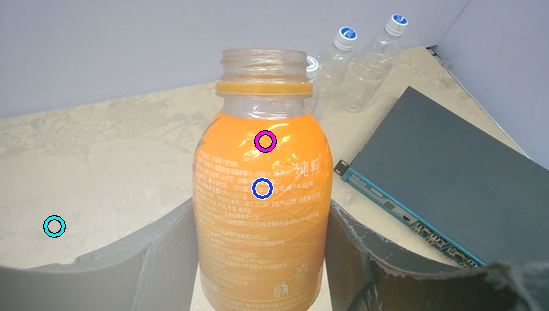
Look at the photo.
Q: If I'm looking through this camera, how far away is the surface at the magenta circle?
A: Approximately 9.9 cm
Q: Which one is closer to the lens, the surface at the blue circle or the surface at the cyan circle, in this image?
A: The surface at the blue circle
